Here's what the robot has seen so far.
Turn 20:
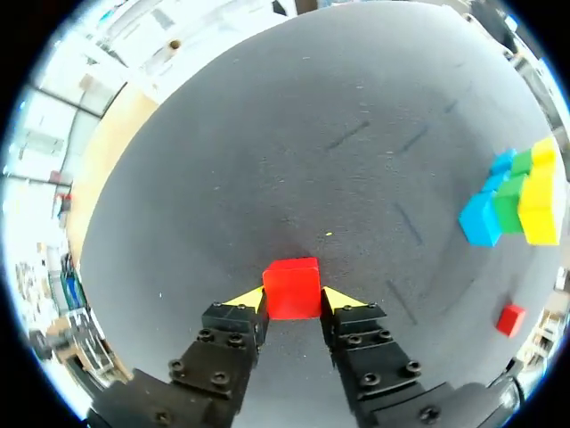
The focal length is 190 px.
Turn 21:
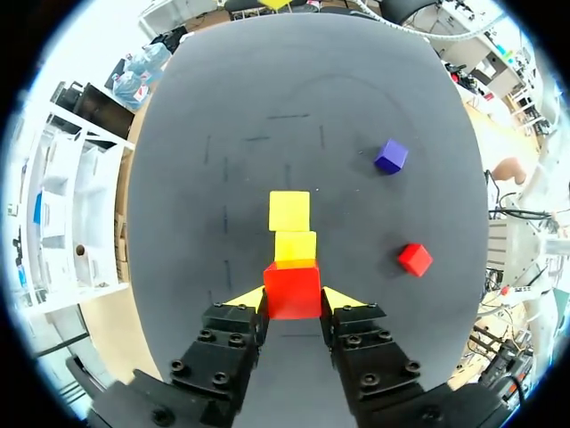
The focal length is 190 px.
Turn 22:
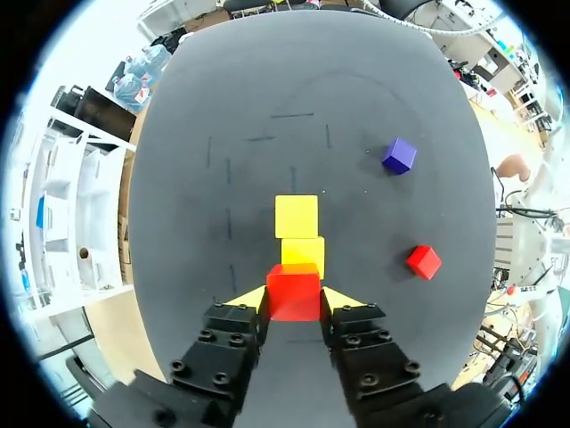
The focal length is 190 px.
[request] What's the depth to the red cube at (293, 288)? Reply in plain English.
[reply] Roughly 98 mm from the viewpoint.
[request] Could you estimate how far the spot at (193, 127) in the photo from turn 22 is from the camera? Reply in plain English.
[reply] Its depth is about 236 mm.
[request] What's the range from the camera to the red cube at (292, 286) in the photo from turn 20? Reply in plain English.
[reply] I'd estimate 95 mm.
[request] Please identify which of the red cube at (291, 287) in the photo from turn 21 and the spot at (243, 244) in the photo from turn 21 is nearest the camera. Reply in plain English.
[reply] Pretty sure it's the red cube at (291, 287) in the photo from turn 21.
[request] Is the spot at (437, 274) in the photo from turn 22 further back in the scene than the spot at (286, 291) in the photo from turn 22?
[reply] Yes.
